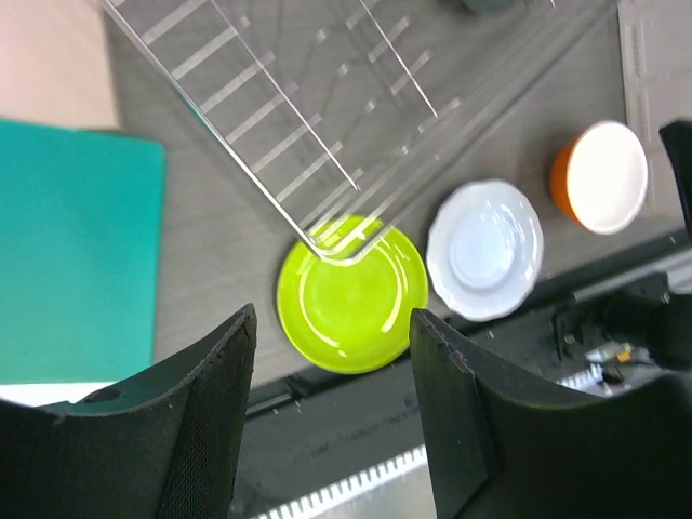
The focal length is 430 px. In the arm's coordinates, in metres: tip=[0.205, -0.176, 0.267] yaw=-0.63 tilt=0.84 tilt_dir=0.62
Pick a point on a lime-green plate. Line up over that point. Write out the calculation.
Lime-green plate: at (344, 316)
Going straight down, the gripper lands at: (247, 258)
Error right in the picture ~ 0.093 m
Error up in the picture ~ -0.060 m
Picture right, in the arm's axes = (cos(yaw), sin(yaw)) = (cos(-0.63), sin(-0.63)) = (0.808, -0.589)
Picture up, in the arm's axes = (-sin(yaw), cos(yaw)) = (0.589, 0.808)
Move = error right * picture right + error up * picture up = 0.093 * (0.808, -0.589) + (-0.060) * (0.589, 0.808) = (0.040, -0.103) m
New position = tip + move = (0.205, -0.176) + (0.040, -0.103) = (0.245, -0.279) m
Distance to move = sqrt(0.040**2 + (-0.103)**2) = 0.110 m
Lined up to begin with (within 0.02 m)? 0.110 >= 0.02, so no
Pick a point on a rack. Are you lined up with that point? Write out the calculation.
Rack: at (342, 103)
Going straight down, the gripper lands at: (247, 258)
Error right in the picture ~ 0.091 m
Error up in the picture ~ 0.145 m
Picture right, in the arm's axes = (cos(yaw), sin(yaw)) = (cos(-0.63), sin(-0.63)) = (0.808, -0.589)
Picture up, in the arm's axes = (-sin(yaw), cos(yaw)) = (0.589, 0.808)
Move = error right * picture right + error up * picture up = 0.091 * (0.808, -0.589) + 0.145 * (0.589, 0.808) = (0.159, 0.064) m
New position = tip + move = (0.205, -0.176) + (0.159, 0.064) = (0.364, -0.112) m
Distance to move = sqrt(0.159**2 + 0.064**2) = 0.171 m
Lined up (within 0.02 m)? 0.171 >= 0.02, so no
